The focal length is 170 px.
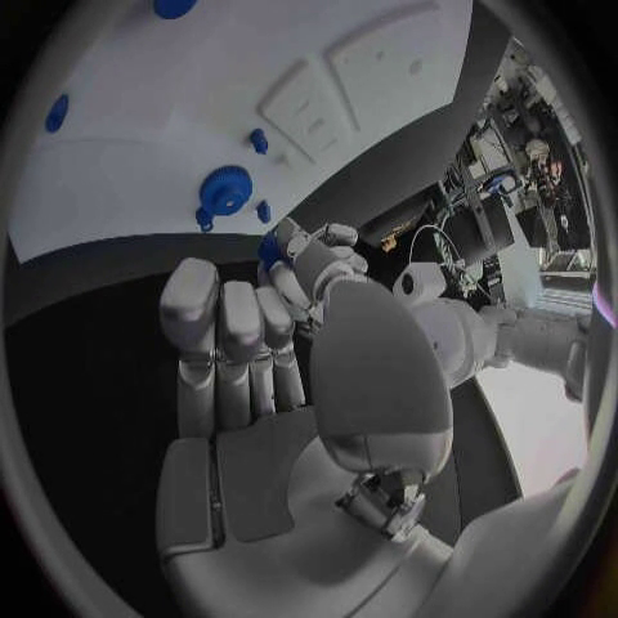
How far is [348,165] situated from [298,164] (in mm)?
104

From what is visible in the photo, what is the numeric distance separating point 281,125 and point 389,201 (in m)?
0.494

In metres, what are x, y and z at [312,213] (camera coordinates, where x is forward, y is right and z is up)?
(0.360, 0.018, 0.168)

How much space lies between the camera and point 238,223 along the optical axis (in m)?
0.251

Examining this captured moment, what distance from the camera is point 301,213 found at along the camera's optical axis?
33.9 cm

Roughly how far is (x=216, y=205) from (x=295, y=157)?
0.336 feet

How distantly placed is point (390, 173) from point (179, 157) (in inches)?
15.37

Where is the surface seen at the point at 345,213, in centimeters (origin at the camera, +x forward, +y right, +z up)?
(44.5, 11.6, 21.2)

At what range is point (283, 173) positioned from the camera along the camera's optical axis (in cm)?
19.6

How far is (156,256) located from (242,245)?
0.173 meters

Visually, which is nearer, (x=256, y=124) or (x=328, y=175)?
(x=256, y=124)

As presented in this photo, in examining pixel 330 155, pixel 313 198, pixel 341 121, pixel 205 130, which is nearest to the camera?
pixel 205 130

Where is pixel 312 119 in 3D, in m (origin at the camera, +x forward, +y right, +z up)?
(0.128, 0.008, 0.145)

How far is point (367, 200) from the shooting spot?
16.35 inches

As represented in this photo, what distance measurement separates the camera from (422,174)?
0.363m

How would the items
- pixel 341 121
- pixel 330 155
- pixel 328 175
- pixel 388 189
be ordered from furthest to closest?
pixel 388 189, pixel 328 175, pixel 330 155, pixel 341 121

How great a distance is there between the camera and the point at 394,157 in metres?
0.258

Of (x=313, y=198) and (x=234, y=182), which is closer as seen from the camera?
(x=234, y=182)

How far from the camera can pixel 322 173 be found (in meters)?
0.229

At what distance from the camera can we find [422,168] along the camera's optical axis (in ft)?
1.065

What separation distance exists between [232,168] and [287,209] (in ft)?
0.495

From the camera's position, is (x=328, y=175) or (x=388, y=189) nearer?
(x=328, y=175)

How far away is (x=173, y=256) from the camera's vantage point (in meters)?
0.229
